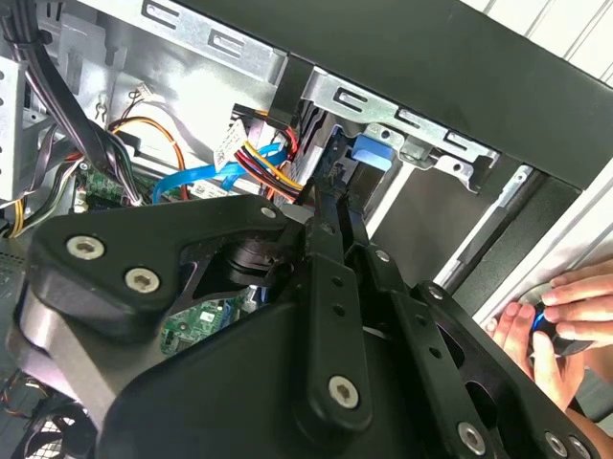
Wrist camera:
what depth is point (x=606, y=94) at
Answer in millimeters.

About 136 millimeters.

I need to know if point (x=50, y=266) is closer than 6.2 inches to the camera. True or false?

True.

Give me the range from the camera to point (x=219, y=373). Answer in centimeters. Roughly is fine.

About 6 centimeters.

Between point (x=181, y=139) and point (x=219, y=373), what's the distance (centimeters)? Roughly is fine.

About 28 centimeters.

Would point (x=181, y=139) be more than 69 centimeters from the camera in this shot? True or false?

False.

